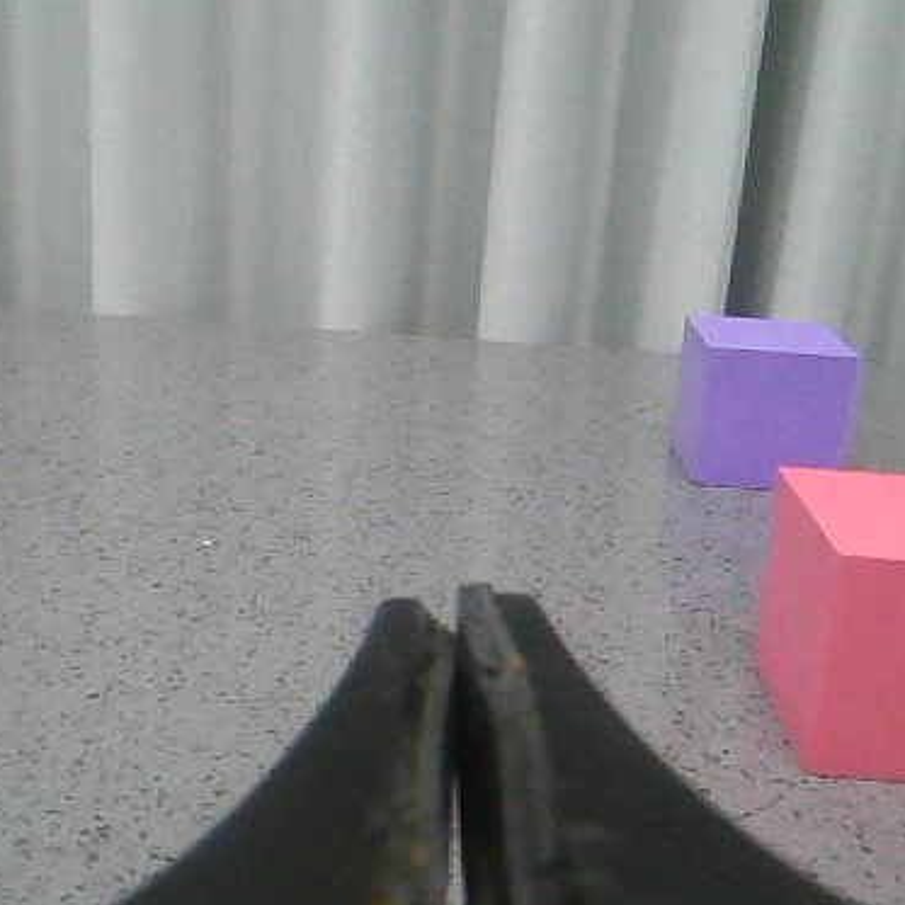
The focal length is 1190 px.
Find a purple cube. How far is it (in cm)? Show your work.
Pixel: (770, 386)
Edge pixels: (678, 396), (852, 412)
Span in the image = √((852 − 678)² + (412 − 396)²) = 175 px
Actual span ≈ 7.1 cm
Distance = focal length × actual span ÷ span in the image = 1190 × 7.1 ÷ 175 = 48.3 cm
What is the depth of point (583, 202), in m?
0.712
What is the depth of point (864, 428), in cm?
58.1
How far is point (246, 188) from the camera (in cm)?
72.0
